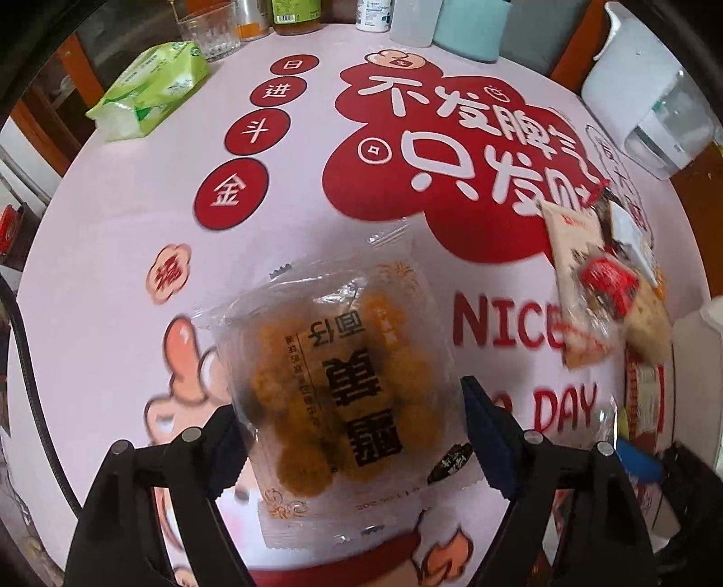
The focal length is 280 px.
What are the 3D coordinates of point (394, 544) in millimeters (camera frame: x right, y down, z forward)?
(19, 132, 110)

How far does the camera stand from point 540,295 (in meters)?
0.15

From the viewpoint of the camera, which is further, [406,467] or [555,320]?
[555,320]

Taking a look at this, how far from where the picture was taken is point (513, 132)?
7.93 inches

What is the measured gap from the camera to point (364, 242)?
0.15 metres

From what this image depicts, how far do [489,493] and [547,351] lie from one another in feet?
0.31

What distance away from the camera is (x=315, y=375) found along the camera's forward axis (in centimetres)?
8.4

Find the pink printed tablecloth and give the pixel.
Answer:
(113,216)

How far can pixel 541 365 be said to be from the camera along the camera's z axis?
5.62 inches

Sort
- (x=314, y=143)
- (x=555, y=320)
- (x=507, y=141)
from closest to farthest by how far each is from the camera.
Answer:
(x=555, y=320), (x=314, y=143), (x=507, y=141)

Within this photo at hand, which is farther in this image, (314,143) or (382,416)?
(314,143)

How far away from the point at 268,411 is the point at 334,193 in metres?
0.13

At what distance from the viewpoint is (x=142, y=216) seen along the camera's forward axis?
0.15 metres

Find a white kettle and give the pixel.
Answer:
[651,86]

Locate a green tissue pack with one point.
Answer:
(149, 90)

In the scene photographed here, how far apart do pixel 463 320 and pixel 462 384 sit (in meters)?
0.06

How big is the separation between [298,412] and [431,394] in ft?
0.14

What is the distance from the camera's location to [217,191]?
6.27 inches

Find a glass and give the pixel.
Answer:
(209, 30)

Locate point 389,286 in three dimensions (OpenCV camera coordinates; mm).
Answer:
(10, -7, 96)

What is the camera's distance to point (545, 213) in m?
0.17
